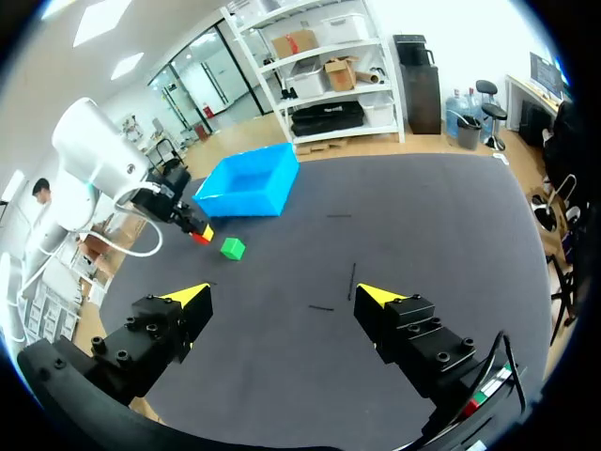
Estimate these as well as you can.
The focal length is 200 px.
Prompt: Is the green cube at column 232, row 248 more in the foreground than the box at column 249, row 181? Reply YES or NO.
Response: YES

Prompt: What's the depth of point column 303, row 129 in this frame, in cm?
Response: approx. 182 cm

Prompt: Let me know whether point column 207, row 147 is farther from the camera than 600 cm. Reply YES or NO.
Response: NO

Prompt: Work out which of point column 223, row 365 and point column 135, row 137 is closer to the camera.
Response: point column 223, row 365

